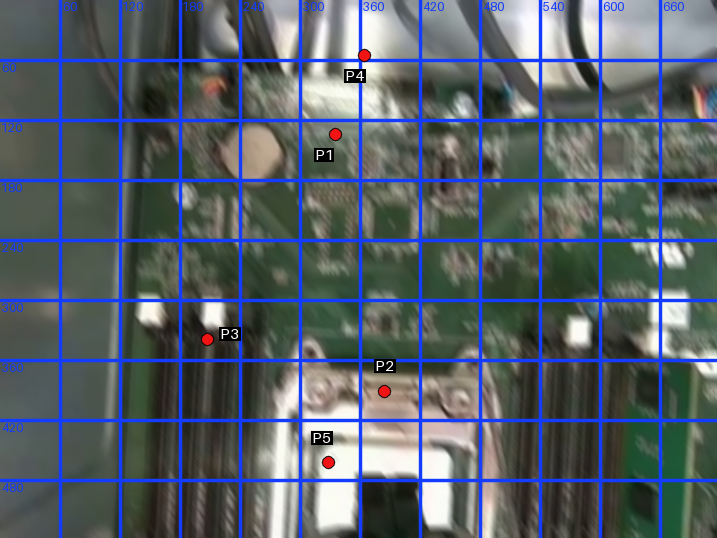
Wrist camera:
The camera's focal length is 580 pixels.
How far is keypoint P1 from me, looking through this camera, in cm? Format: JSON {"answer_cm": 19.9}
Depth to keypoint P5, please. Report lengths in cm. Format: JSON {"answer_cm": 18.6}
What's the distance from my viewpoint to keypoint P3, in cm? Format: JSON {"answer_cm": 19.2}
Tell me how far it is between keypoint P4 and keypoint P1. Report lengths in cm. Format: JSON {"answer_cm": 3.8}
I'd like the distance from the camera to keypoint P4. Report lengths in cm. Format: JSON {"answer_cm": 21.4}
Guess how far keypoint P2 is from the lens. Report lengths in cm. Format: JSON {"answer_cm": 18.9}
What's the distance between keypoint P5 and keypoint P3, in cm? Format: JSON {"answer_cm": 5.7}
